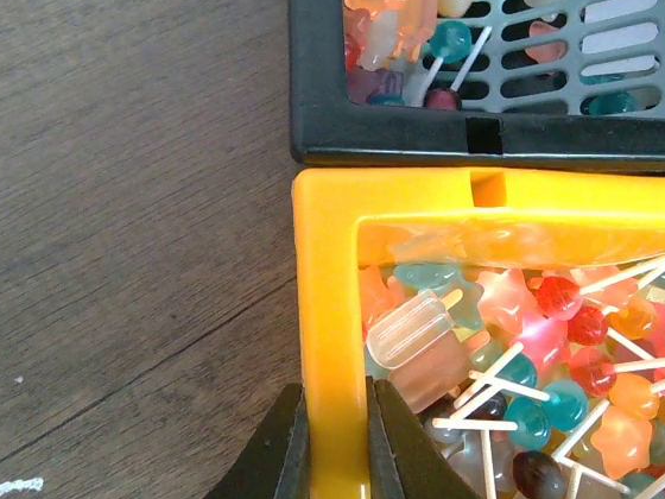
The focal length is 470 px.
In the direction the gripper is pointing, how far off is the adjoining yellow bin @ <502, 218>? 0.3 inches.
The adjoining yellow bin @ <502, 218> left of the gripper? No.
